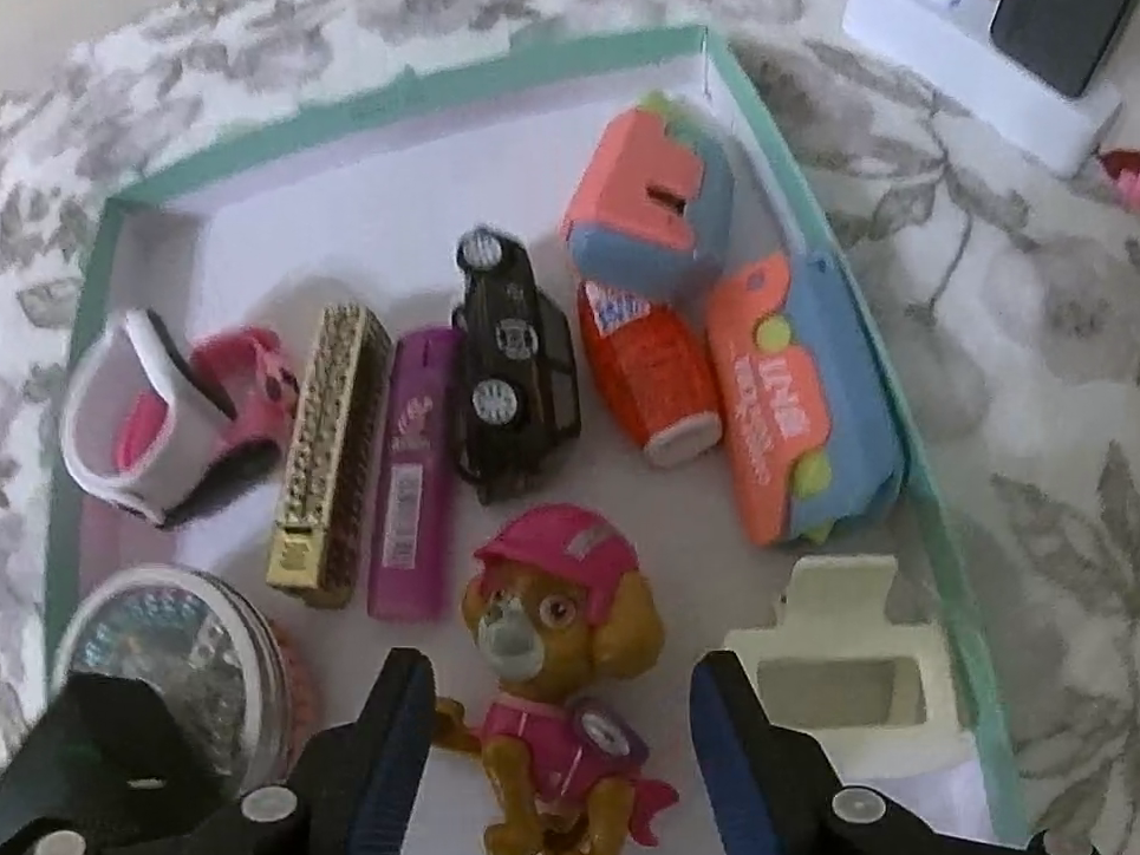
> If fog creeps into the image from the bottom edge, which of the black toy car or the dog figurine is swallowed first? Format: JSON
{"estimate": "the dog figurine"}
> If you crop this photo from the top edge downward, is the black toy car the last of the two to be cut away, compared with the dog figurine? Format: JSON
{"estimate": "no"}
